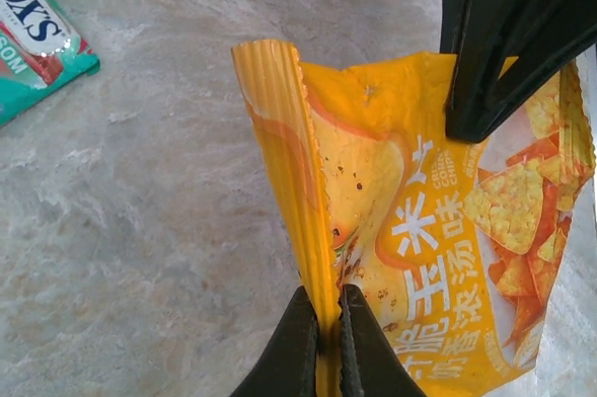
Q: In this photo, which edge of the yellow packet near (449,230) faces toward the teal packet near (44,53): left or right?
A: Left
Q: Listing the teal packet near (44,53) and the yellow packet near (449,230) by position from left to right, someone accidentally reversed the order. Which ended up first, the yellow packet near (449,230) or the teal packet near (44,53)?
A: The yellow packet
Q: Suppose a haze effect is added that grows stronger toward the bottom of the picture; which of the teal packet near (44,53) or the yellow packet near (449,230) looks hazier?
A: The yellow packet
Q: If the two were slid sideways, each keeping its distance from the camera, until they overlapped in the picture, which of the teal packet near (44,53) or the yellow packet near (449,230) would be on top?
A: The yellow packet
